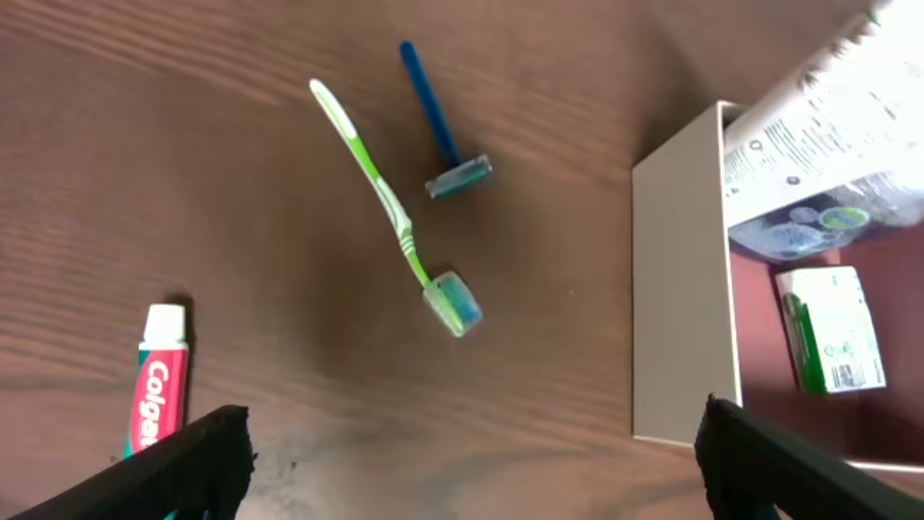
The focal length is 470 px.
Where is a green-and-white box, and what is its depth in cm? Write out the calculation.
Position in the image: (833, 331)
Opposite edges: (817, 268), (844, 392)
Span in pixels = √((844 - 817)² + (392 - 268)²) = 127 px
Actual span ≈ 8.6 cm
Distance from the camera = focal length × actual span / span in pixels = 470 × 8.6 / 127 = 31.8 cm
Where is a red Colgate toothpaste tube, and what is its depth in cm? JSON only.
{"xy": [160, 390], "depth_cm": 23.2}
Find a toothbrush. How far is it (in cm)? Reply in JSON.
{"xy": [391, 210], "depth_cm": 29.1}
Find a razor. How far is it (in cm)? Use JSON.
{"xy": [441, 122], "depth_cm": 31.8}
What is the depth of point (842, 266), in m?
0.337
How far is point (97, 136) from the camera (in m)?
0.272
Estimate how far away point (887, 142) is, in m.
0.204
